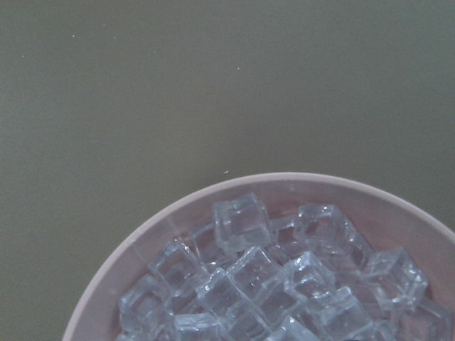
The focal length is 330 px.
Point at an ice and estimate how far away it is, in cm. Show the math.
Pixel: (240, 218)
Edge pixels: (215, 229), (267, 217)
Size in the image = √((267 − 215)² + (229 − 217)²) = 53 px
Actual size ≈ 2.7 cm
Distance = focal length × actual size ÷ size in the image = 330 × 2.7 ÷ 53 = 16.8 cm
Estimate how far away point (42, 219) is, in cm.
24.1
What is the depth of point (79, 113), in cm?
25.0
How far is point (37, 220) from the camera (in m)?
0.24
